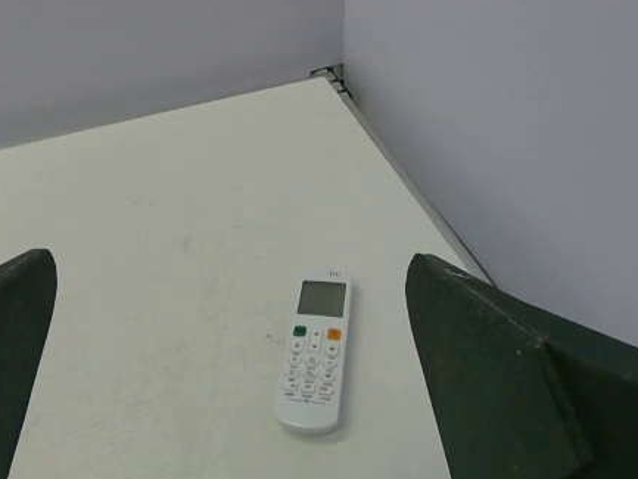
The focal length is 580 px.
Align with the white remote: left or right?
right
